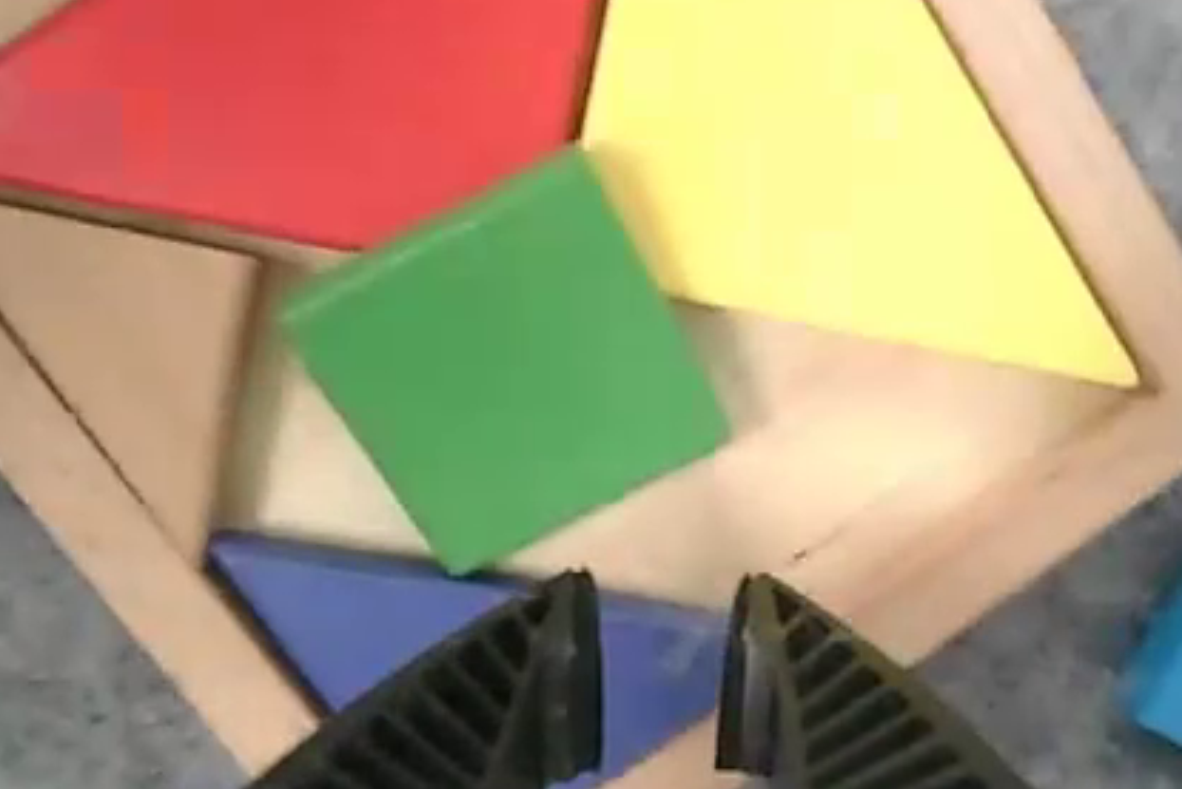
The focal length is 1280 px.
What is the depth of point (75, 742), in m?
0.15
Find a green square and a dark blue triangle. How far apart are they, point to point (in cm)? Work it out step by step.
Green square: at (505, 360), depth ≈ 13.6 cm
Dark blue triangle: at (371, 599), depth ≈ 14.2 cm
Gap across the image ≈ 3.0 cm
Depth gap = 14.2 − 13.6 = 0.6 cm
Straight-line distance = √(gap across the image² + depth gap²) = √(3.0² + 0.6²) = 3.1 cm
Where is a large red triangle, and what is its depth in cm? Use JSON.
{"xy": [360, 15], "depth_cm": 13.2}
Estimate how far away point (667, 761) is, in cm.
14.9
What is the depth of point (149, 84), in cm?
13.1
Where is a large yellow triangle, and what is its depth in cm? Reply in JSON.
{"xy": [813, 103], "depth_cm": 14.0}
